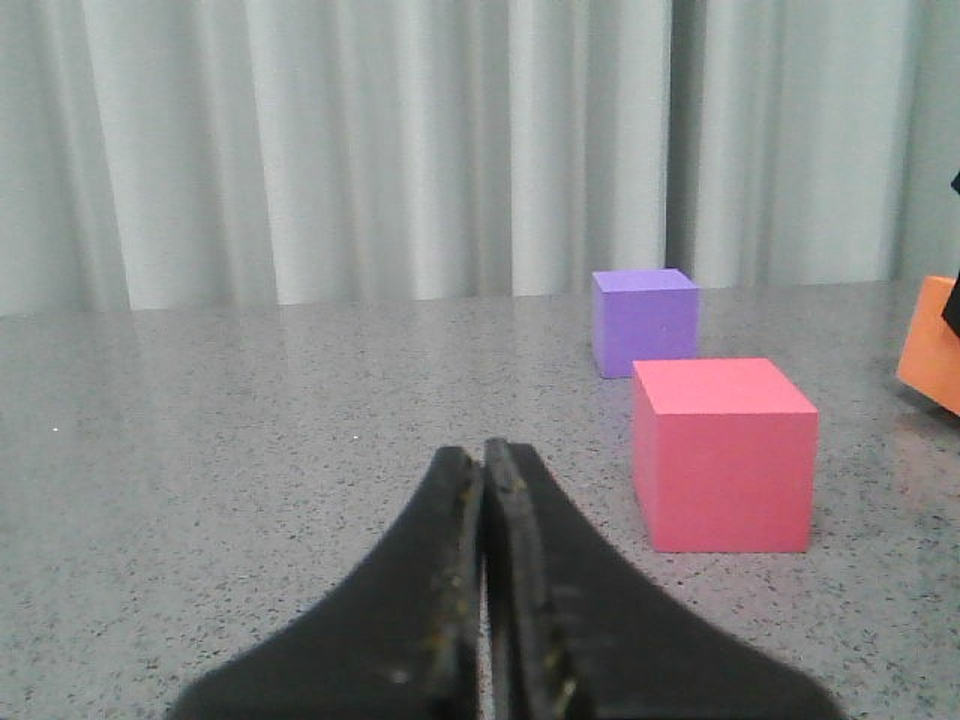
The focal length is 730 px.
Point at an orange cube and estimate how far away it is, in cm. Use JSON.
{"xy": [927, 368], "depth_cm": 40.6}
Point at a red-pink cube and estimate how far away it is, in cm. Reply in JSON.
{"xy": [725, 428], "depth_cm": 27.8}
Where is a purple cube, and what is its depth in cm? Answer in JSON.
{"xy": [645, 308], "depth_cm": 47.2}
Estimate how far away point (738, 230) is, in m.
0.71
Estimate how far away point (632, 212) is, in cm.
70.2
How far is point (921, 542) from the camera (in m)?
0.29
